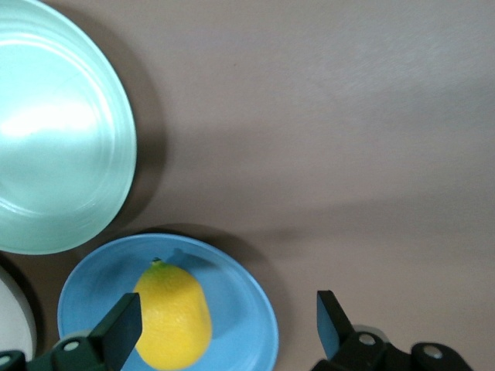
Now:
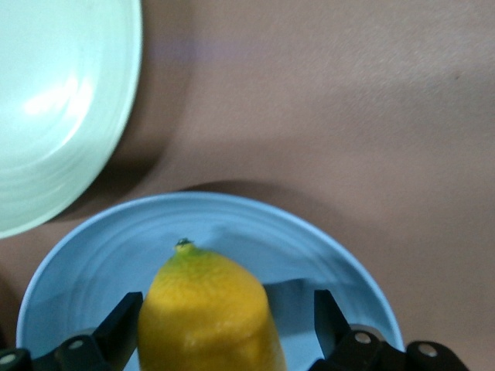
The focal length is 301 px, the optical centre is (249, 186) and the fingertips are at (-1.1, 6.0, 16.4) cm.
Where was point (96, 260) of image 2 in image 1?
[105, 269]
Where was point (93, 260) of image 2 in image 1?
[103, 269]
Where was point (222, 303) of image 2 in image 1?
[173, 293]
